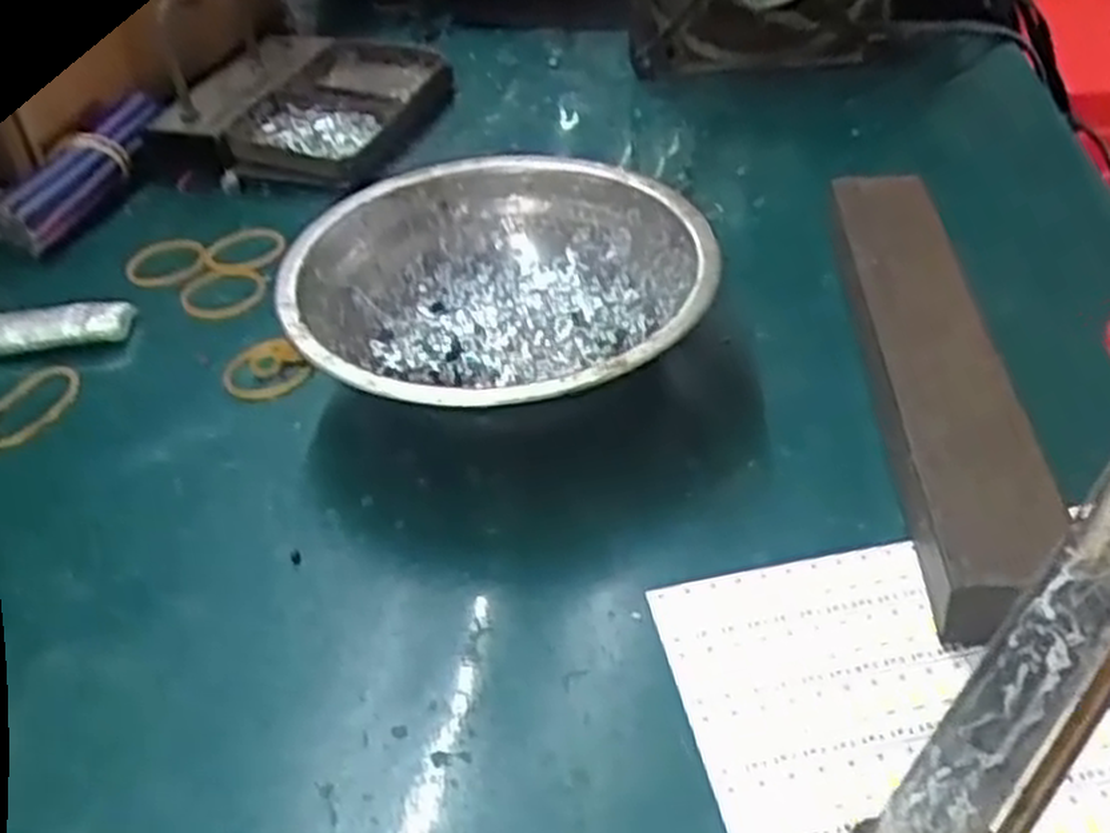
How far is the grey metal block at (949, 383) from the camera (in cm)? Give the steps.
Edge pixels: (852, 177), (983, 643)
Physical size ≈ 13.9 cm
Apparent size = √((983 - 852)² + (643 - 177)²) = 484 px
Focal length ≈ 1030 px
Depth = focal length × physical size / apparent size = 1030 × 13.9 / 484 = 29.6 cm
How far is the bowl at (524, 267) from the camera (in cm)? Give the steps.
Edge pixels: (274, 303), (721, 258)
Physical size ≈ 13.8 cm
Apparent size = √((721 - 274)² + (303 - 258)²) = 449 px
Depth = focal length × physical size / apparent size = 1030 × 13.8 / 449 = 31.7 cm
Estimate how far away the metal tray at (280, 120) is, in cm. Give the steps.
Edge pixels: (169, 105), (433, 120)
Physical size ≈ 12.1 cm
Apparent size = √((433 - 169)² + (120 - 105)²) = 264 px
Depth = focal length × physical size / apparent size = 1030 × 12.1 / 264 = 47.2 cm
